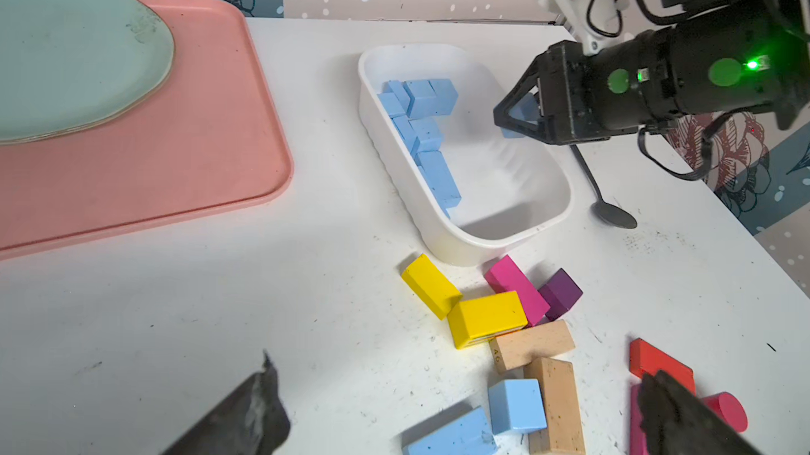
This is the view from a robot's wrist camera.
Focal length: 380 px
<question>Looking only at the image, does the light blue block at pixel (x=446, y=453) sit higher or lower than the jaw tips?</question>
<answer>lower</answer>
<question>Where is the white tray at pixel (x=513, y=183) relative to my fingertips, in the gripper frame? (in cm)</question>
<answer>right: 6.6 centimeters, then down: 12.1 centimeters, then forward: 32.8 centimeters</answer>
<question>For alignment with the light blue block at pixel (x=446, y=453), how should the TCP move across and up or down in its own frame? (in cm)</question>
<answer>left: 0.7 centimeters, then down: 17.9 centimeters</answer>
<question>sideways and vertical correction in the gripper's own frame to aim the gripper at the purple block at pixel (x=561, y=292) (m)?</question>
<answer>right: 0.097 meters, then down: 0.159 meters</answer>
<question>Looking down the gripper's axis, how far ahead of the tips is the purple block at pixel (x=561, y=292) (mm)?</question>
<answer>approximately 201 millimeters</answer>
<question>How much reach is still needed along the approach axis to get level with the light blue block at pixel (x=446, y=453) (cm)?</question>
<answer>approximately 8.2 centimeters</answer>
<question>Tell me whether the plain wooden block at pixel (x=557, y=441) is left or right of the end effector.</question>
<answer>right</answer>
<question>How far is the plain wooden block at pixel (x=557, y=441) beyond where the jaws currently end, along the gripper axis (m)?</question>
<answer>approximately 0.095 meters</answer>
